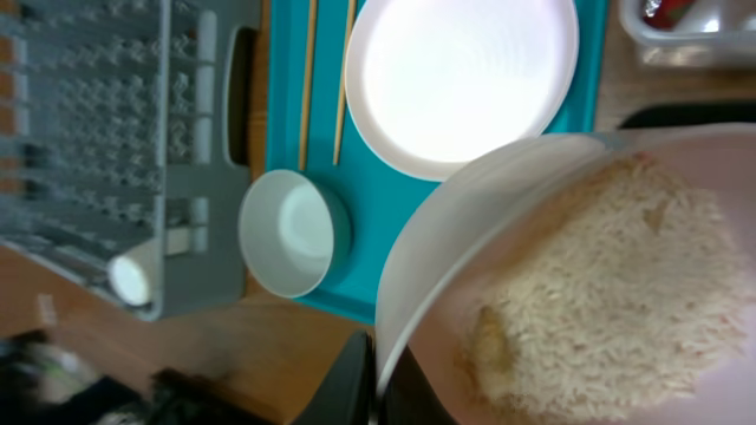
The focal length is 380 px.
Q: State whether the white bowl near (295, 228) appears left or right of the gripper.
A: left
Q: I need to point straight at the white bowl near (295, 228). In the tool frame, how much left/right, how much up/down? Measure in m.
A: left by 0.086m and down by 0.116m
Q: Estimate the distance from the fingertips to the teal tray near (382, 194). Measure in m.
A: 0.267m
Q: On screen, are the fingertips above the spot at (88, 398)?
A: yes
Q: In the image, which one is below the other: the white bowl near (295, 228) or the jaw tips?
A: the jaw tips
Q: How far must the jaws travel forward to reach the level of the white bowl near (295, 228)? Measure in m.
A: 0.292m
